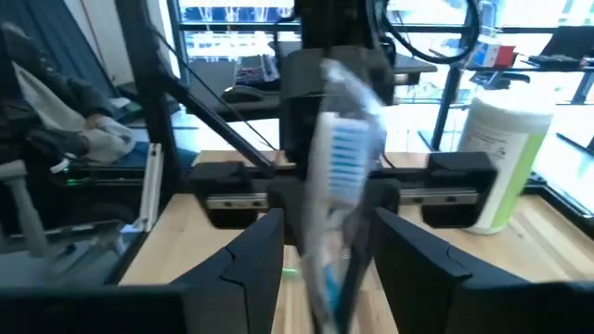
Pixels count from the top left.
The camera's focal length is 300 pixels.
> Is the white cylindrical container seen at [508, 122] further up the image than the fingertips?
yes
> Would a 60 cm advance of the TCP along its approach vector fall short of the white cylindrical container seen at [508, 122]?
no
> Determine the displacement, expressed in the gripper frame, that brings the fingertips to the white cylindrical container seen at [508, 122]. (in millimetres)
263 right, then 29 down, then 301 forward
